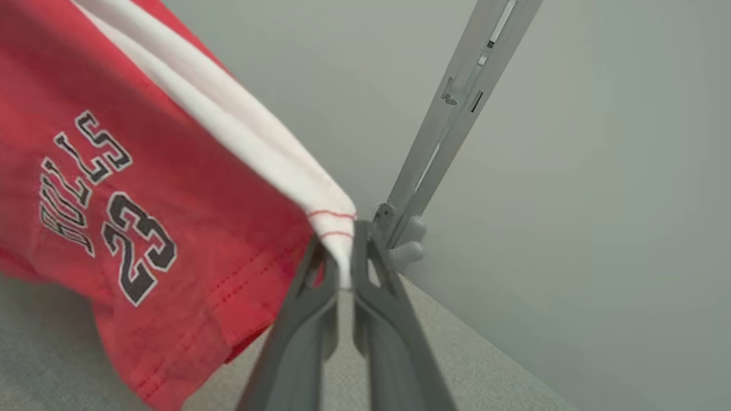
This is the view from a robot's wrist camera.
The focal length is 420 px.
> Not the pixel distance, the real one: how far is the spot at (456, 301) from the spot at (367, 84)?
approx. 38.3 cm
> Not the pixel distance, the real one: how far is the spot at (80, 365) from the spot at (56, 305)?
approx. 6.9 cm
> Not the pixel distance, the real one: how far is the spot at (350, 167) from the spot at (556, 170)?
approx. 32.7 cm
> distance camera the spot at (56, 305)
approx. 33.3 cm
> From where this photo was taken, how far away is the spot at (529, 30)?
approx. 50.7 cm
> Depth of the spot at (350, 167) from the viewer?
approx. 73.4 cm
